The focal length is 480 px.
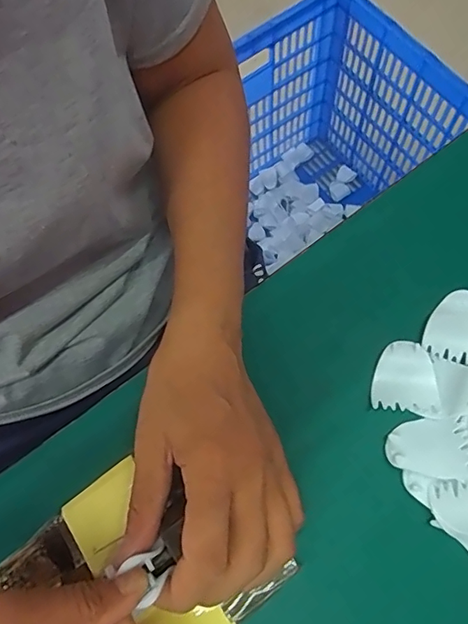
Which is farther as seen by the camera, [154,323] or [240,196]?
[154,323]

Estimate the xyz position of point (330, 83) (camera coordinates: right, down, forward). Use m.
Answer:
(0.204, -0.485, 1.033)

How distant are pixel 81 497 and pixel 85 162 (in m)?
0.19

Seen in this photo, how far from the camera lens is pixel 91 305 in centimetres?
37.4

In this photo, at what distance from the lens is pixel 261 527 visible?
23.9 centimetres

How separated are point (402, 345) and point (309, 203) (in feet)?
2.78

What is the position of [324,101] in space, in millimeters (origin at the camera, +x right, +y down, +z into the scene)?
(201, -469, 1084)

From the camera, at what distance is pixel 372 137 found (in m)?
1.02

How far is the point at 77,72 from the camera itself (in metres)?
0.23

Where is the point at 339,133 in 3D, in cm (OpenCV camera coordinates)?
(24.1, -41.1, 111.8)

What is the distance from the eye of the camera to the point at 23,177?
234mm

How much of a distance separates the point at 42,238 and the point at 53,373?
158 millimetres

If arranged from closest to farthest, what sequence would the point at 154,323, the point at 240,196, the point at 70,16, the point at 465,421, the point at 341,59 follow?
the point at 70,16 → the point at 465,421 → the point at 240,196 → the point at 154,323 → the point at 341,59

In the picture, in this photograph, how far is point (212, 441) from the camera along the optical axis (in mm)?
232

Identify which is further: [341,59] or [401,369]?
[341,59]

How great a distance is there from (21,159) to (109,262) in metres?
0.14

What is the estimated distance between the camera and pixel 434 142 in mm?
881

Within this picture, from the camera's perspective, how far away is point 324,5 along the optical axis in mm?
874

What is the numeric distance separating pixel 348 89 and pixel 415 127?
18.5 cm

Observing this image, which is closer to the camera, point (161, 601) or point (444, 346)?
point (161, 601)

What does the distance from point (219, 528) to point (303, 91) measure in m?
1.03

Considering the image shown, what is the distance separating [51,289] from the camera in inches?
13.76

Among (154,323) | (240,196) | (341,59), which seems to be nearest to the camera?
(240,196)
